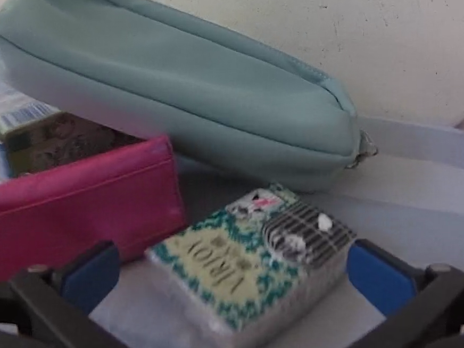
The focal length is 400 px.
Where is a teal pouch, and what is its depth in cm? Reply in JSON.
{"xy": [176, 91], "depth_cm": 18.1}
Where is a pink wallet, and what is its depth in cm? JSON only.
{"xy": [75, 208], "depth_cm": 15.1}
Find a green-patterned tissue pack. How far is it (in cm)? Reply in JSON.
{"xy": [250, 266], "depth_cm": 14.6}
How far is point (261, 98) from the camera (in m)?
0.200
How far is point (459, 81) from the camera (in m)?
0.286
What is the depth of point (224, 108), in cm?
18.4
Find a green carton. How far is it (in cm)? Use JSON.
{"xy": [54, 133], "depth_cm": 22.3}
